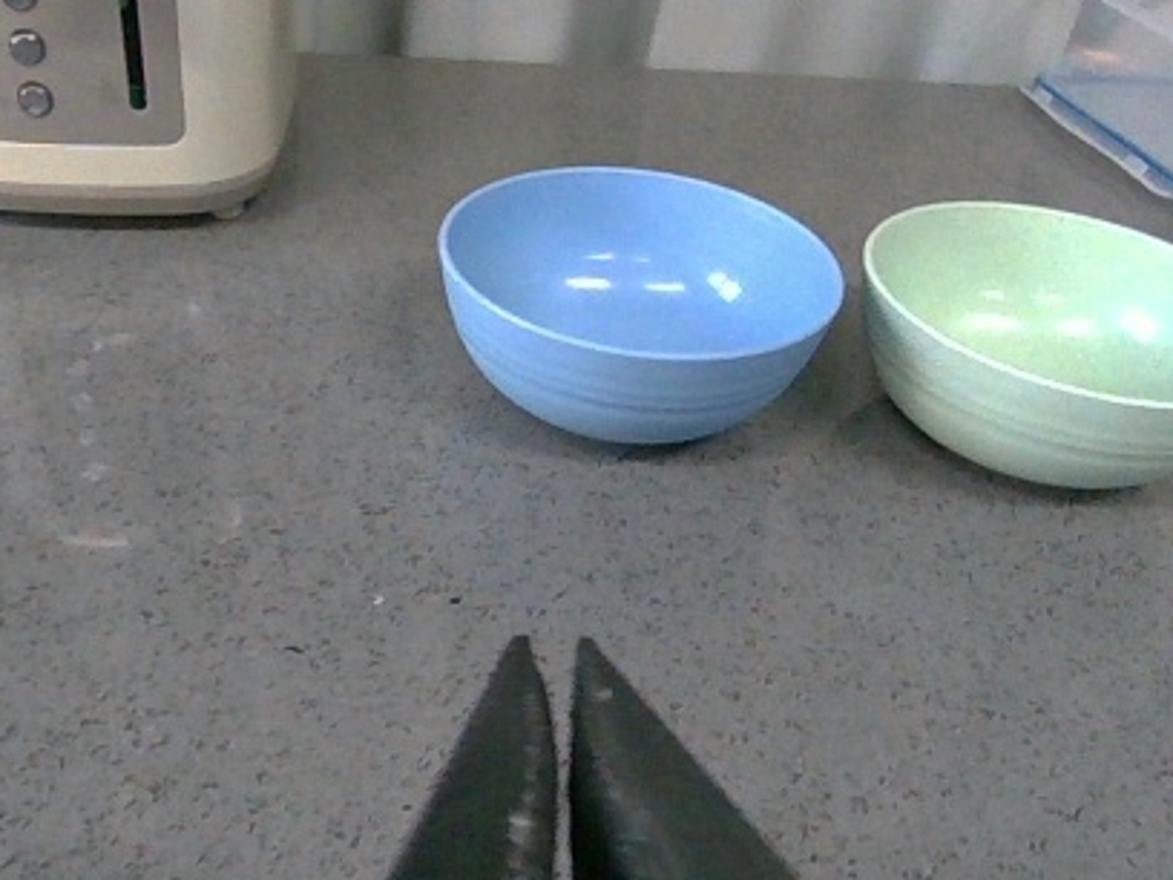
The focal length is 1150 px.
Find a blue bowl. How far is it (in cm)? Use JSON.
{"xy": [639, 306], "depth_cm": 42.9}
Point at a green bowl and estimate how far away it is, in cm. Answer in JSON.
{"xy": [1068, 349], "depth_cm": 41.7}
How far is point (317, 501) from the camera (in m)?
0.356
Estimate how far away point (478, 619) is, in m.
0.317
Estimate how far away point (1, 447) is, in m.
0.375
